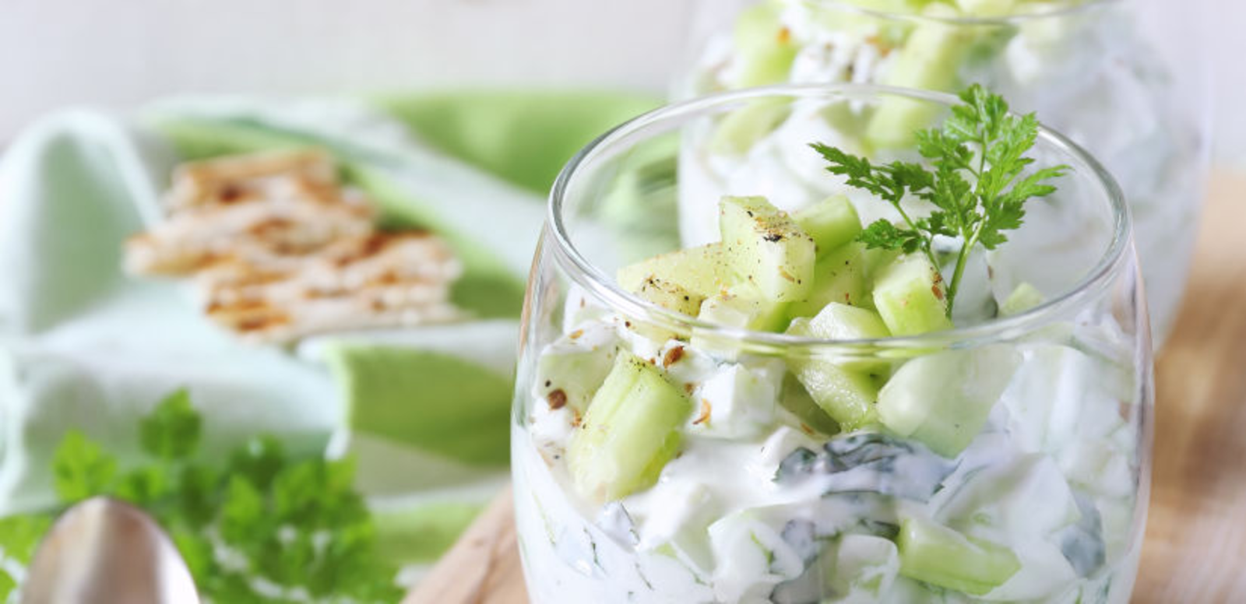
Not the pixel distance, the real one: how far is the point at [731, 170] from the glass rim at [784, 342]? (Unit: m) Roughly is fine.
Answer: 0.09 meters.
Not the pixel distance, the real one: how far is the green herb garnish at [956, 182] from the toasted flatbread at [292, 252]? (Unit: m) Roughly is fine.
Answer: 0.26 meters.
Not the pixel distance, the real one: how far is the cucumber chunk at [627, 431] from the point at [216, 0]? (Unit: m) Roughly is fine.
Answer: 0.40 meters.
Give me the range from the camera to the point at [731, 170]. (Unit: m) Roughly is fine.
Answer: 0.32 meters.
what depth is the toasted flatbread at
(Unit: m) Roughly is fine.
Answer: 0.51 meters.
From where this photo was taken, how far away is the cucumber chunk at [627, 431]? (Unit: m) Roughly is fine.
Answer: 0.25 meters.
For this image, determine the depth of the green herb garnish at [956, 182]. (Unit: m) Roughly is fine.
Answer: 0.28 meters.
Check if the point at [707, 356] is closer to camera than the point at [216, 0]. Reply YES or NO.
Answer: YES.
